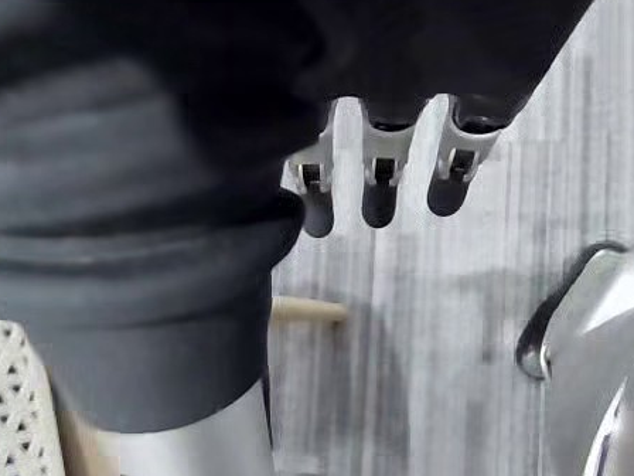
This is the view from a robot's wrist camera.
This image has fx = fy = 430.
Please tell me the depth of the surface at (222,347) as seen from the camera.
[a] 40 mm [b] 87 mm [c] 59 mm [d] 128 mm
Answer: c
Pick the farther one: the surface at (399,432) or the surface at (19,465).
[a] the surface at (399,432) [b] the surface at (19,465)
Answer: a
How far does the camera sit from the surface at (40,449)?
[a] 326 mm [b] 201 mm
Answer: b
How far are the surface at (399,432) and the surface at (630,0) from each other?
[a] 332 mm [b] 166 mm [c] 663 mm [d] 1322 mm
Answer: c
